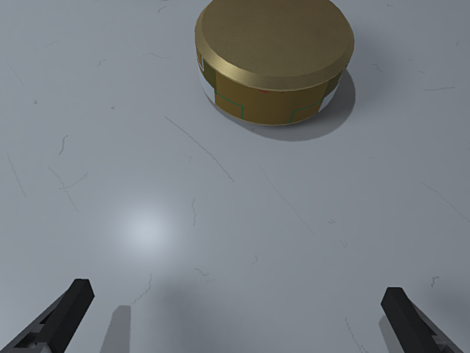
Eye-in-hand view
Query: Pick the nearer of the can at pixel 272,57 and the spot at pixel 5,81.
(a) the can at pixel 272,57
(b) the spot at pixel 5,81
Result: (a)
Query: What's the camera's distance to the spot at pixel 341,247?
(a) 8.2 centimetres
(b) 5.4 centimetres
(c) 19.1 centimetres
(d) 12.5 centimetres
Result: (d)
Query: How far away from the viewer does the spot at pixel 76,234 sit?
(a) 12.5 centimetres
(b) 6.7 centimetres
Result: (a)
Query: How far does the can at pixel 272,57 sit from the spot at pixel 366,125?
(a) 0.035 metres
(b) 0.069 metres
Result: (b)
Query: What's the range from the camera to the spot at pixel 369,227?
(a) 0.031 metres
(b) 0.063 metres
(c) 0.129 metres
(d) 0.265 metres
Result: (c)
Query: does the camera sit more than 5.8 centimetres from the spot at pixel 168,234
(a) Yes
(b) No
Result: (a)
